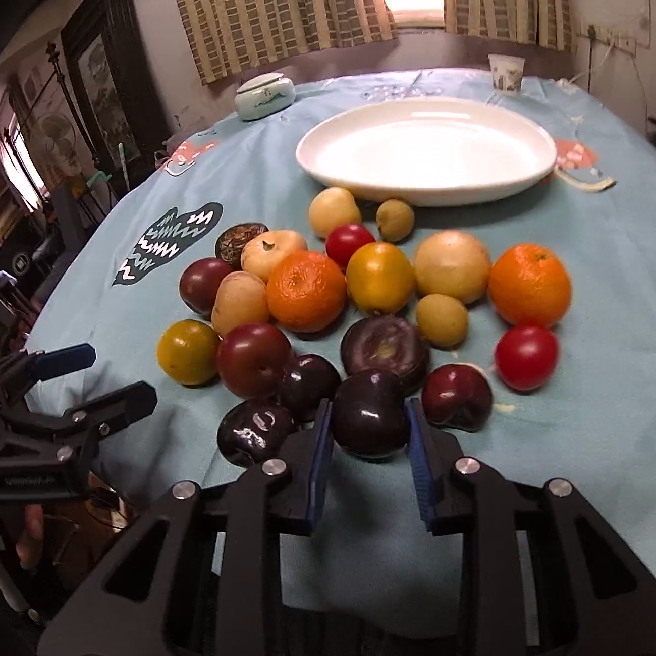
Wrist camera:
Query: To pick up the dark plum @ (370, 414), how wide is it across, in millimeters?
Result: 26
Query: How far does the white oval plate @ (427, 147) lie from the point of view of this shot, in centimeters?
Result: 28.5
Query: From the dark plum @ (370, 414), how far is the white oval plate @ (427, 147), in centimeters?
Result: 29.4
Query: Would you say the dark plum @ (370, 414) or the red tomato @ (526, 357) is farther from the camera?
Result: red tomato
